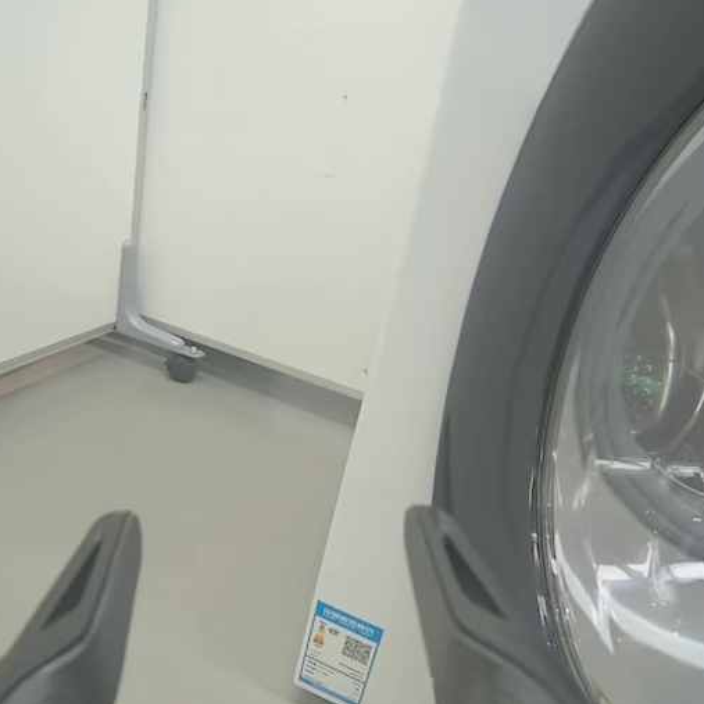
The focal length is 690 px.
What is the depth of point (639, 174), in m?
0.36
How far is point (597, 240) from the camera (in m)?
0.38
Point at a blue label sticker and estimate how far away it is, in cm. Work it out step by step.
Pixel: (342, 635)
Edge pixels: (307, 644), (373, 666)
Span in the image = √((373 - 307)² + (666 - 644)²) = 70 px
Physical span ≈ 6.0 cm
Depth = focal length × physical span / span in the image = 690 × 6.0 / 70 = 59.1 cm
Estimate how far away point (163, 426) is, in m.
1.08
